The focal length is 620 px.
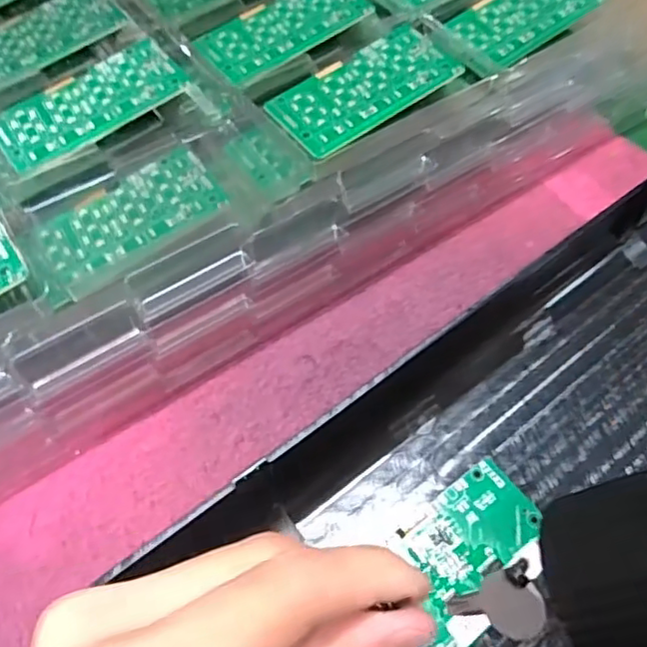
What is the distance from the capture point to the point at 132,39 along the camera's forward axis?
1.083 feet

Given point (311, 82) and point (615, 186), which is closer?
point (311, 82)

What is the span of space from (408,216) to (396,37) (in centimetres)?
9.7

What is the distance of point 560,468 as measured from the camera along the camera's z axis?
0.274 metres

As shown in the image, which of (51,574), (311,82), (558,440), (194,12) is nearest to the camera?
(51,574)

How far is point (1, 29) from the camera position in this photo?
0.342 meters

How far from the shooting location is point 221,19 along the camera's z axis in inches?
13.73

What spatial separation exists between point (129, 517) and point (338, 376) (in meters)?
0.113

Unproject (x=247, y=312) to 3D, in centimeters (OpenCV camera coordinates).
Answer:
(-3.7, -0.5, 29.7)

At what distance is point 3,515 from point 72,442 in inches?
1.57

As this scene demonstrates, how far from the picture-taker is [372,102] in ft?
1.013

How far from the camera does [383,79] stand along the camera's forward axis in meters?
0.316

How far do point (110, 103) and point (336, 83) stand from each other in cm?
11.3

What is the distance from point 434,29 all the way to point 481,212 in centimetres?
10.3

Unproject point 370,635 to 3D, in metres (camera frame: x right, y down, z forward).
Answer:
(0.012, 0.078, 0.154)

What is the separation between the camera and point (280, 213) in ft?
0.929

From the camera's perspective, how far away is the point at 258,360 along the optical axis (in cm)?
30.5

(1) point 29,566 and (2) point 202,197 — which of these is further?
(2) point 202,197

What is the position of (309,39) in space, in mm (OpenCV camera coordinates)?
(-8, -154, 337)

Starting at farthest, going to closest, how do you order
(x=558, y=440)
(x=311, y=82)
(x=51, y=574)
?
(x=311, y=82)
(x=558, y=440)
(x=51, y=574)

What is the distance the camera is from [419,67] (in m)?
0.318

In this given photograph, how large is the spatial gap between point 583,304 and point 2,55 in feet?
1.092
